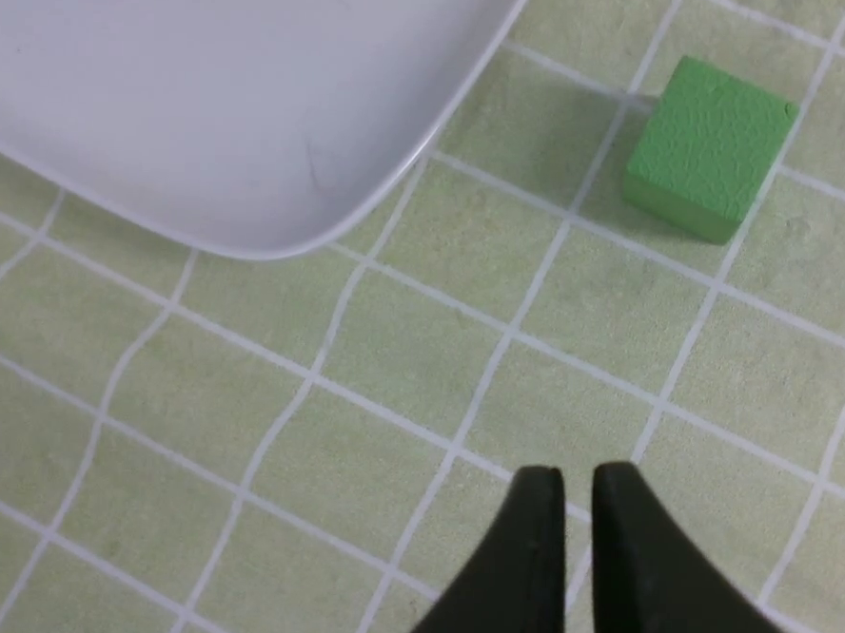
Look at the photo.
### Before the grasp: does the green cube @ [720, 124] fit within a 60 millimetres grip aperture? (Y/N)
Y

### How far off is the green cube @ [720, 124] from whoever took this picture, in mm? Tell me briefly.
Close to 229 millimetres.

